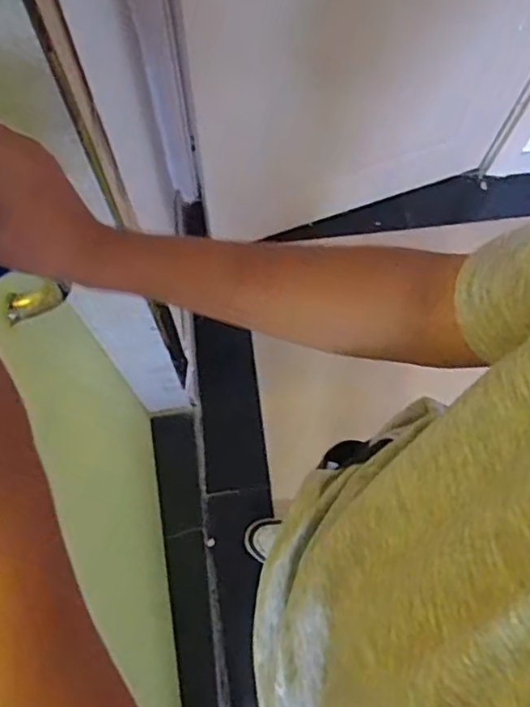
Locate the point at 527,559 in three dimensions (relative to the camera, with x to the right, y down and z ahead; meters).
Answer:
(0.109, 0.084, 0.264)

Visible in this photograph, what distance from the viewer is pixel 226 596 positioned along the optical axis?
52.40 inches

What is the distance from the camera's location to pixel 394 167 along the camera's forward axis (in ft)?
4.99

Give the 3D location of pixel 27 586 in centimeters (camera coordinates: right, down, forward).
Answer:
(-12.6, 12.1, 33.9)

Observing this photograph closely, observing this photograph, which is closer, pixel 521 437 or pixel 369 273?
pixel 521 437

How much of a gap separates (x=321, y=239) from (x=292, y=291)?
1.19 meters

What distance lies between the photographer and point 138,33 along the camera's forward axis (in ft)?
3.39

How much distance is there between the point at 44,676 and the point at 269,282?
0.25m

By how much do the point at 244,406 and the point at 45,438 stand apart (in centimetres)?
42.7

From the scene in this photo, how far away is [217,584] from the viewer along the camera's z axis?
4.388 feet

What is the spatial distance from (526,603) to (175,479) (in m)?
1.19

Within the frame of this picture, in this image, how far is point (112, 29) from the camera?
1.02 metres

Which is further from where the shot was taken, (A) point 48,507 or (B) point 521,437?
(A) point 48,507

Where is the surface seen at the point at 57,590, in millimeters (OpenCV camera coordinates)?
(-111, 125, 345)

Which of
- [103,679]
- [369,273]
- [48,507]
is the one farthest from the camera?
[369,273]

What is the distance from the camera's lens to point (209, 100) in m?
1.20

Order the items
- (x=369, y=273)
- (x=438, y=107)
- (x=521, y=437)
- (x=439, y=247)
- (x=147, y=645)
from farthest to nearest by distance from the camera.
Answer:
(x=439, y=247) → (x=438, y=107) → (x=147, y=645) → (x=369, y=273) → (x=521, y=437)

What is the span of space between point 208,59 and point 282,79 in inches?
6.22

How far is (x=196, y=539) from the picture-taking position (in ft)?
4.44

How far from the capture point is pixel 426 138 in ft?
4.78

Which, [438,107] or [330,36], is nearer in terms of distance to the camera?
[330,36]

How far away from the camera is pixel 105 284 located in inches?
15.75

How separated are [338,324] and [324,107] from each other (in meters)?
0.99
